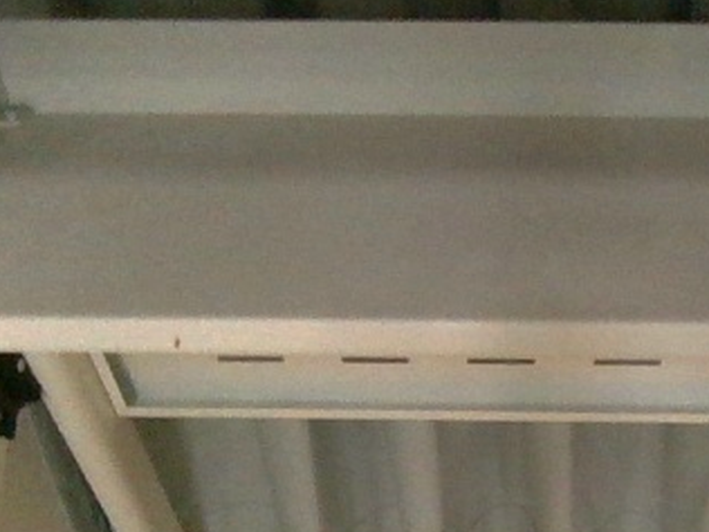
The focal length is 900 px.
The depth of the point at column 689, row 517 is 28.5 inches.
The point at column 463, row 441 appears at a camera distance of 29.8 inches.
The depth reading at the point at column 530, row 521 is 29.9 inches.
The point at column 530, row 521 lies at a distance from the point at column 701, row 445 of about 6.4 inches.
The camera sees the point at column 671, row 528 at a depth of 28.4 inches.
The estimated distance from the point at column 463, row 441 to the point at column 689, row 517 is 8.2 inches.
